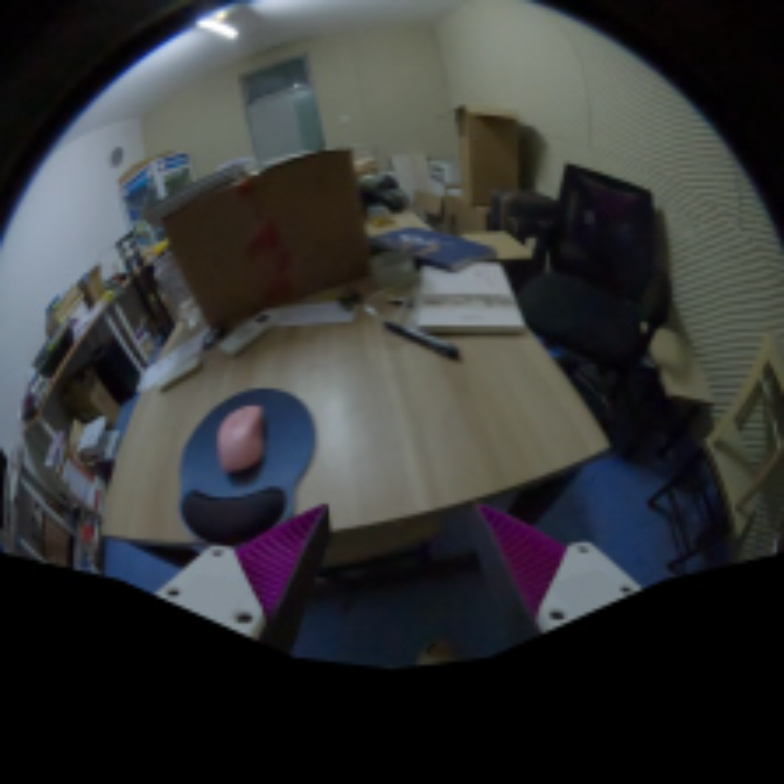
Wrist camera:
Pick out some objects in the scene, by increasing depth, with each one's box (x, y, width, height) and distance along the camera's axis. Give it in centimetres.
pink computer mouse: [217, 406, 49, 66]; 35.1 cm
dark blue mouse pad: [178, 388, 137, 134]; 40.1 cm
white book: [413, 262, 112, 70]; 52.5 cm
brown cardboard box: [164, 150, 207, 179]; 53.6 cm
blue book: [374, 228, 123, 45]; 67.4 cm
black office chair: [518, 164, 154, 242]; 98.6 cm
brown cardboard box: [444, 192, 46, 42]; 219.5 cm

